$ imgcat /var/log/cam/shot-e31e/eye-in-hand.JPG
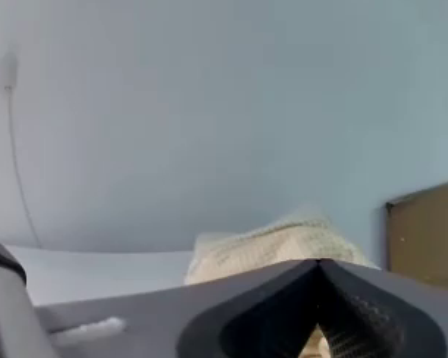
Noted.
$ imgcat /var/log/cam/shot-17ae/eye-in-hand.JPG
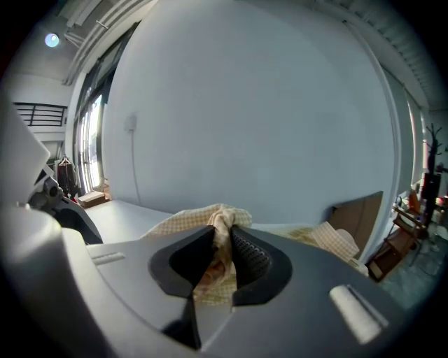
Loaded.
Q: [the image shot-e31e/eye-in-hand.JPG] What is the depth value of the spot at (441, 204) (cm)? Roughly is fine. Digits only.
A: 45
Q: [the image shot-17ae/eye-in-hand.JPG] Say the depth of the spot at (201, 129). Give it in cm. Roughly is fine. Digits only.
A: 42
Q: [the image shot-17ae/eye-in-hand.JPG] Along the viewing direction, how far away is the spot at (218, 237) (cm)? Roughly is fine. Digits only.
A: 10
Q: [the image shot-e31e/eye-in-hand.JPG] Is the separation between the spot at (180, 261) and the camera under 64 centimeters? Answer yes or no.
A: Yes.
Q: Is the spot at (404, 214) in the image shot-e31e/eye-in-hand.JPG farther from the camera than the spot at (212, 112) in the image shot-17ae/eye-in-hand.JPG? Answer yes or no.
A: Yes.
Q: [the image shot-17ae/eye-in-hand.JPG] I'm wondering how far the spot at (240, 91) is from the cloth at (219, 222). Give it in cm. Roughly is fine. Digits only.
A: 48
